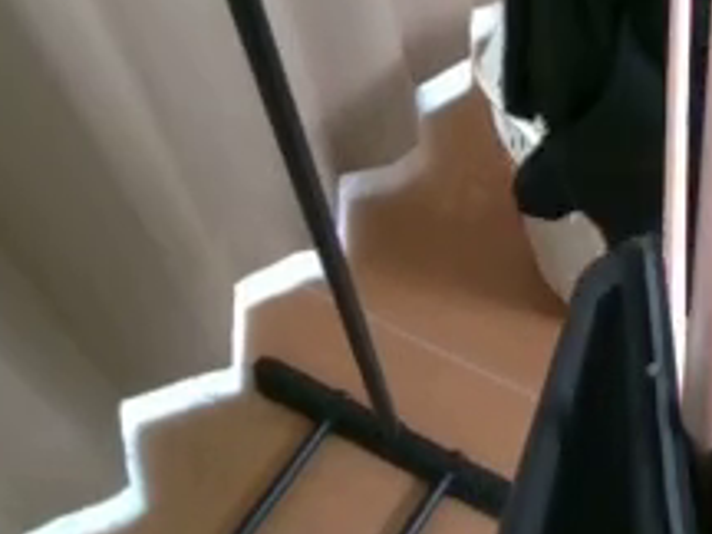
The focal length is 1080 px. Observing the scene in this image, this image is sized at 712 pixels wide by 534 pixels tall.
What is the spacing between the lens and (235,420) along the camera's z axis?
1.43 meters

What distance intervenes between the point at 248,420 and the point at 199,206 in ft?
1.20

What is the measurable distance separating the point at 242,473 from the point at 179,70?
0.54 meters

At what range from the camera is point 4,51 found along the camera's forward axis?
0.94 metres

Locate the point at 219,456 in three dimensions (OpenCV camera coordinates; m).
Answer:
(-0.162, 0.239, 1.401)

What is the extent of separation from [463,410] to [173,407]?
1.209ft

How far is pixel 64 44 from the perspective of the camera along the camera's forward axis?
96.8 centimetres

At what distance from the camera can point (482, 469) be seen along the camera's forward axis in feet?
4.24

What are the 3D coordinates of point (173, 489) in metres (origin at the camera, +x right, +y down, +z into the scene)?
(-0.214, 0.275, 1.383)

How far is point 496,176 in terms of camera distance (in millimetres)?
1577

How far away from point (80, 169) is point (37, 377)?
8.43 inches

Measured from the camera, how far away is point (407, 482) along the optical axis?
131.9cm

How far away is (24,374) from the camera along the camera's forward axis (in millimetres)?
1101

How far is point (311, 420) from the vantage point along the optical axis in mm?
1403

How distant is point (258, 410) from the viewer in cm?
143.2

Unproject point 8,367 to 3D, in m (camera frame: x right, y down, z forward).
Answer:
(-0.311, 0.096, 1.084)
